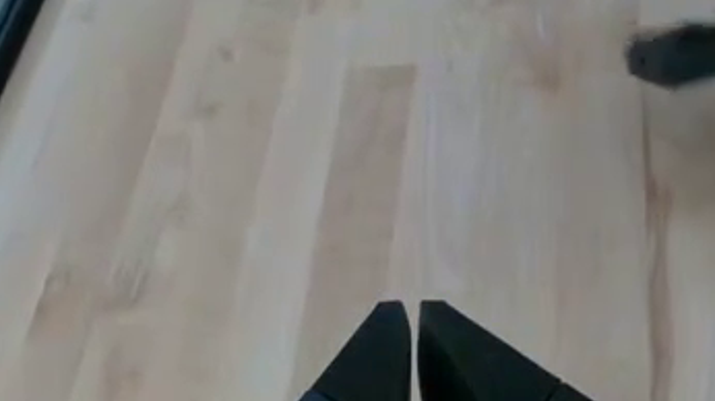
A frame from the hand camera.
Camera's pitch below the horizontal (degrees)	59
